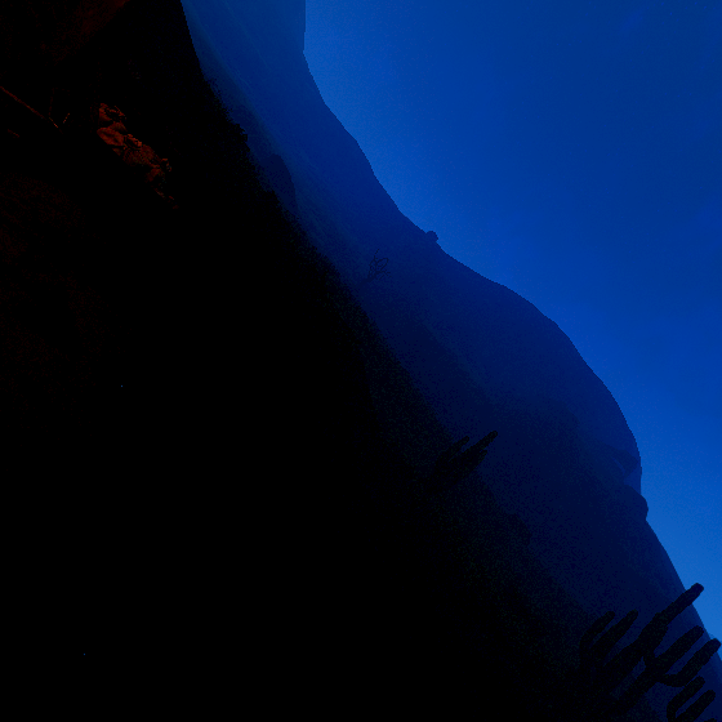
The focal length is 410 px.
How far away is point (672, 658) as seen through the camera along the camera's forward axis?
12845 millimetres

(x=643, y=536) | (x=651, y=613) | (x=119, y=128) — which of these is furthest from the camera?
(x=643, y=536)

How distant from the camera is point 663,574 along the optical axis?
4692 centimetres

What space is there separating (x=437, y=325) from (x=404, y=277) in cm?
1124

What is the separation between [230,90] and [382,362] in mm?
47241

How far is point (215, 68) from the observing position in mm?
56151

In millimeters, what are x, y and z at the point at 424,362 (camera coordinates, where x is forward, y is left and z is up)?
(52743, -8412, -330)

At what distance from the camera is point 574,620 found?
82.4 feet

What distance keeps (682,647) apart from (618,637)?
6.26 feet

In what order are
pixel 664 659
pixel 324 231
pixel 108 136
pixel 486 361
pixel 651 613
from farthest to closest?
1. pixel 486 361
2. pixel 324 231
3. pixel 651 613
4. pixel 664 659
5. pixel 108 136

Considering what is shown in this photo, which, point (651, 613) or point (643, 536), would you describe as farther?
point (643, 536)

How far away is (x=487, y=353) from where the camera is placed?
7441cm

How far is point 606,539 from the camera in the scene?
145 ft

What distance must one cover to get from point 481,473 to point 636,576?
18721 millimetres

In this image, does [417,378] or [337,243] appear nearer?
[417,378]

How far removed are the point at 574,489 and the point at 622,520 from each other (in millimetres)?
8170

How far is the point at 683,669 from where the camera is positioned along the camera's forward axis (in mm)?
12525

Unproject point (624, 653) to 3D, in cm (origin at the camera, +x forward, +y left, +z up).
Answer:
(1392, -953, -1052)

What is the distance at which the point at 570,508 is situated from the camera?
4503 cm

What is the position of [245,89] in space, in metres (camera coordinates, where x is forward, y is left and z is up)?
(79.24, 20.79, 49.62)

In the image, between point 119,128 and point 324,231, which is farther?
point 324,231

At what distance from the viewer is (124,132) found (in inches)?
190

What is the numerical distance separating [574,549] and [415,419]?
1128 inches
